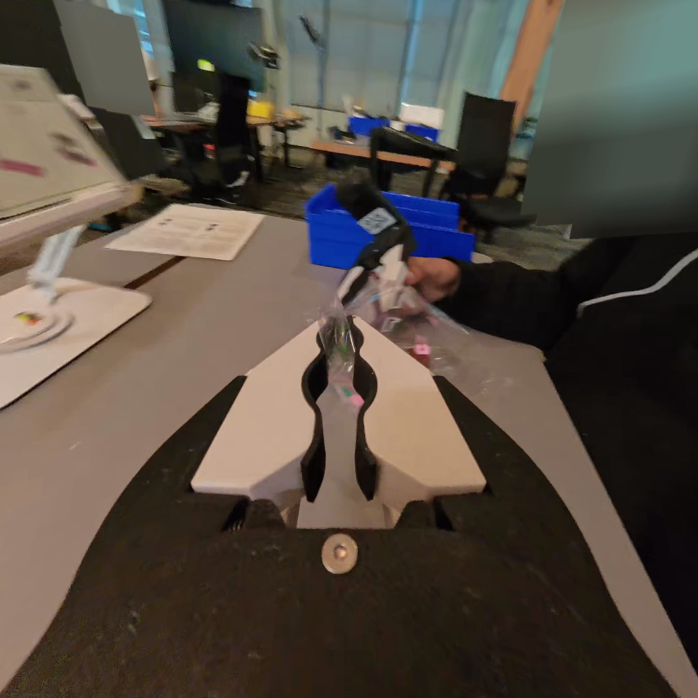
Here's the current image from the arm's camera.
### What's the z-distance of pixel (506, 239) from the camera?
Close to 128.0 inches.

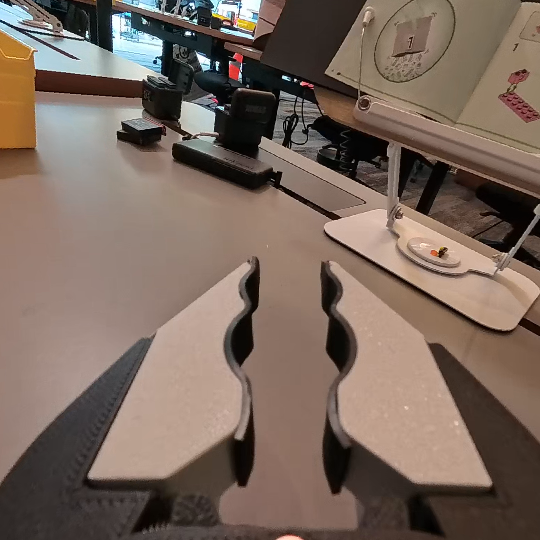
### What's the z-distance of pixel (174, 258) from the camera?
Close to 13.1 inches.

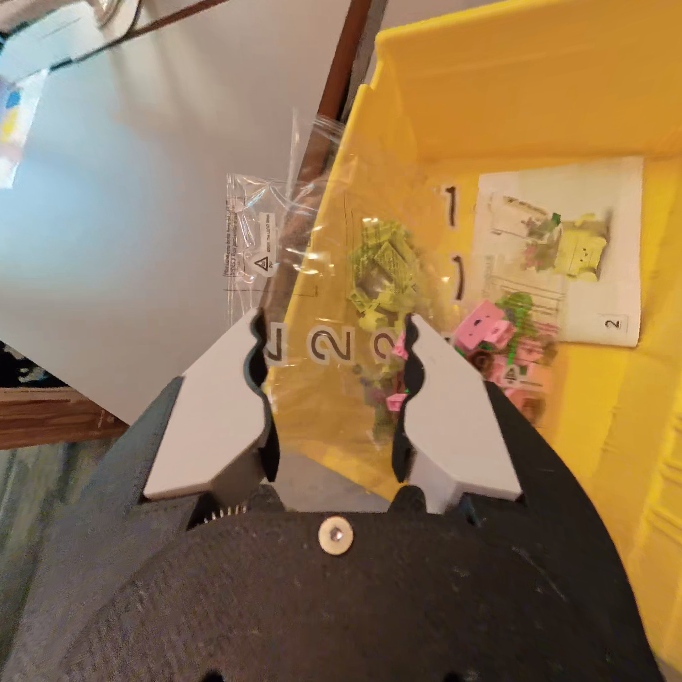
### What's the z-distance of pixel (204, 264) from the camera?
Close to 13.3 inches.

